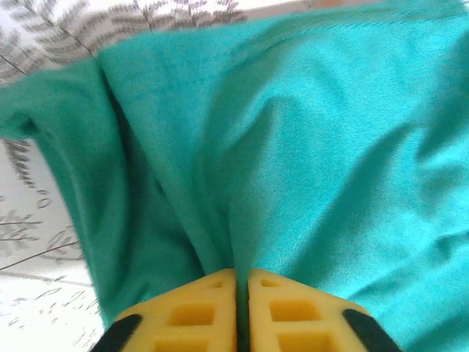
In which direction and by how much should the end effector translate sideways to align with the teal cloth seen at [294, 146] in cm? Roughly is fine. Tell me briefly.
2 centimetres right.

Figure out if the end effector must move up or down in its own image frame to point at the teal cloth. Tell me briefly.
Up, toward the teal cloth.

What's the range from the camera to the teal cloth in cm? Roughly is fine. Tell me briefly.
Its depth is about 12 centimetres.

